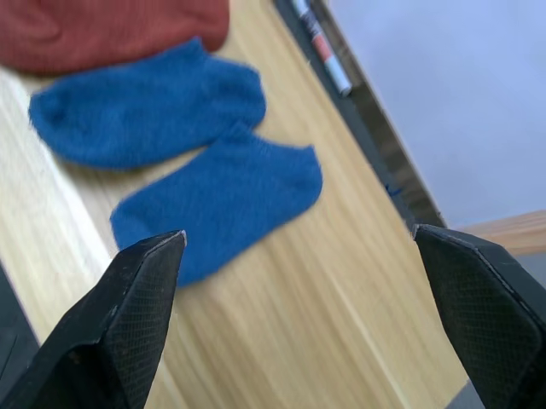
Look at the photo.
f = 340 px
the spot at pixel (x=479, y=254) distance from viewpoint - 7.3 cm
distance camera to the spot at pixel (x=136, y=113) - 24.0 cm
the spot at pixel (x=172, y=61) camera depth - 27.2 cm
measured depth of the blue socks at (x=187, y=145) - 25.1 cm
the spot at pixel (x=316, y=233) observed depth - 27.7 cm
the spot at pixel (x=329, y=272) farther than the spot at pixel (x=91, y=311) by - 20.8 cm
